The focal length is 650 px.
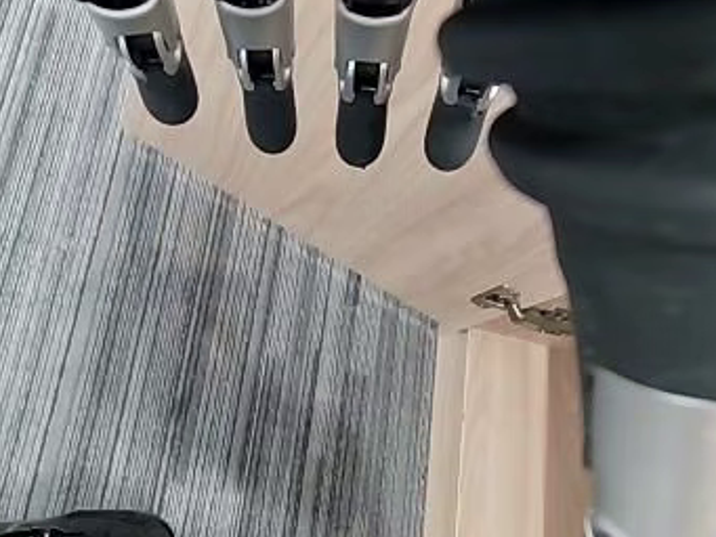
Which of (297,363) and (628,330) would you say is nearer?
(628,330)

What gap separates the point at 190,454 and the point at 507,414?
333 mm

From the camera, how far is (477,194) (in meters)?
0.510

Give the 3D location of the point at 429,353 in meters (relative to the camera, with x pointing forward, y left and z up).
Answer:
(0.753, -0.082, -0.099)

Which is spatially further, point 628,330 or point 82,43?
point 82,43

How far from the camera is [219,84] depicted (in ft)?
1.683

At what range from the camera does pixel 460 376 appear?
0.704 metres

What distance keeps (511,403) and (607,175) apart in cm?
67.6

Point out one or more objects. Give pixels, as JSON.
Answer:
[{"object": "door hinge", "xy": [519, 309]}]

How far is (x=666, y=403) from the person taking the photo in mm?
72

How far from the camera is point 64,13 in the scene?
67.4cm

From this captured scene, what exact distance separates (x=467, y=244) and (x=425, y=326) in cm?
20.9

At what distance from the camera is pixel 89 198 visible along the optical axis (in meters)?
0.630

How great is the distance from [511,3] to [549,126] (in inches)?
0.48

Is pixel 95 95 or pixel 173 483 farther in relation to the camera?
pixel 95 95

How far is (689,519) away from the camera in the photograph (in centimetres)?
7.7

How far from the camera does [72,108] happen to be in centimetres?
64.9

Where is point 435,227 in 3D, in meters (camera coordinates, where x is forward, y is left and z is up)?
(0.567, -0.066, 0.034)
